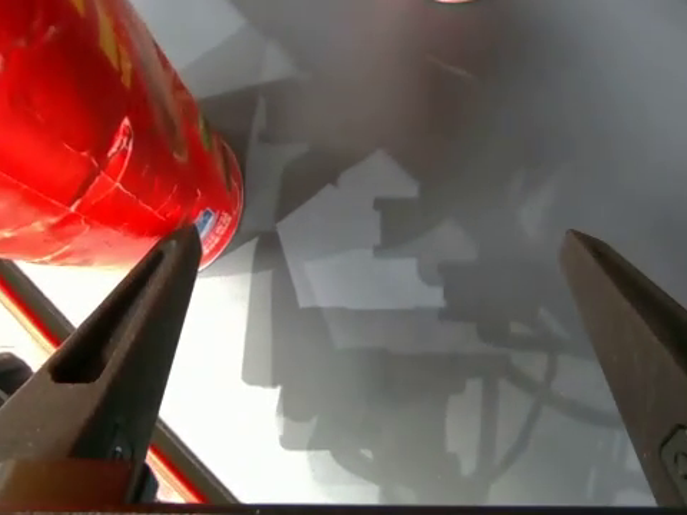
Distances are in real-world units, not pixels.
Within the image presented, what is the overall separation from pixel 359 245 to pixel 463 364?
64 mm

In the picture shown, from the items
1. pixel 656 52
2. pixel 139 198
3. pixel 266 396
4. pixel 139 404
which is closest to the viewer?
pixel 139 404

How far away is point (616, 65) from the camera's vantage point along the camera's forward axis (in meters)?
0.222

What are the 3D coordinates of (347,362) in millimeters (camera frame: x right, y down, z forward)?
(2, 42, 185)

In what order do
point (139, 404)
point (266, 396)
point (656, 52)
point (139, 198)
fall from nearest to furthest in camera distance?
point (139, 404)
point (139, 198)
point (266, 396)
point (656, 52)

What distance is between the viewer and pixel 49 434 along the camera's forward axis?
0.216 feet

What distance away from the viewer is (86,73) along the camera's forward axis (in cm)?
7.7

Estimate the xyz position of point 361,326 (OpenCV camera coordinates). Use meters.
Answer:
(0.007, 0.028, 0.188)

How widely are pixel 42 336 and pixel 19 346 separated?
14 millimetres

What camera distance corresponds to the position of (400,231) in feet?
0.645

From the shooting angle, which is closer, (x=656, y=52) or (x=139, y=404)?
(x=139, y=404)

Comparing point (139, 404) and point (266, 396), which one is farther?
point (266, 396)

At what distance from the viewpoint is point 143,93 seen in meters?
0.096

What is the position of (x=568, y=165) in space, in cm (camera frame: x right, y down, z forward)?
(10.3, -4.2, 21.1)

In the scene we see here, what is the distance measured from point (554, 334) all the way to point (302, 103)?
14.6cm

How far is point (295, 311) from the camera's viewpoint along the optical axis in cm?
18.6

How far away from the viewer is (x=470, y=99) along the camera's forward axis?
21.1cm

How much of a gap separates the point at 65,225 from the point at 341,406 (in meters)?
0.122

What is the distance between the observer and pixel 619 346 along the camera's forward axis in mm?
95

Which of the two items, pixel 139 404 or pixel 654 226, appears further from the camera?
pixel 654 226

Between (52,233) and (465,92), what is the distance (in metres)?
0.177

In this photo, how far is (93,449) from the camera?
69 millimetres

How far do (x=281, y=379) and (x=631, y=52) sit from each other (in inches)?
8.90
